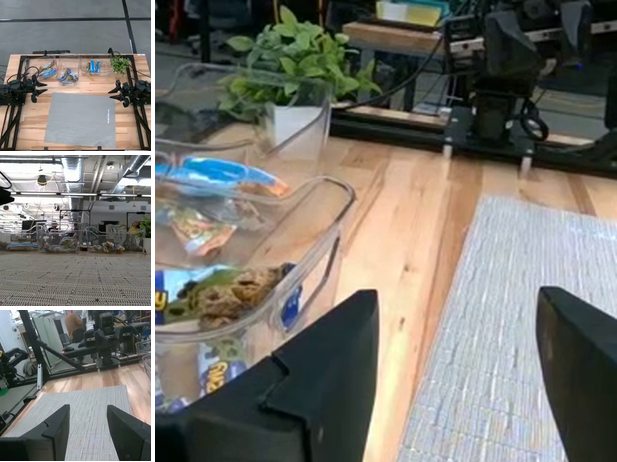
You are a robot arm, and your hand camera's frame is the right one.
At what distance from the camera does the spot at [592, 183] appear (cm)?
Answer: 69.5 centimetres
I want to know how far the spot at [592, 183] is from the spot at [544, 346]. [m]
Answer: 0.650 metres
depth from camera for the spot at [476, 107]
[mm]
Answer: 725 millimetres
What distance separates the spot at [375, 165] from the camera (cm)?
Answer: 68.0 centimetres
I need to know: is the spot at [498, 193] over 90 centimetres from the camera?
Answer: no
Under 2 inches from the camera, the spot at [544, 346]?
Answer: no
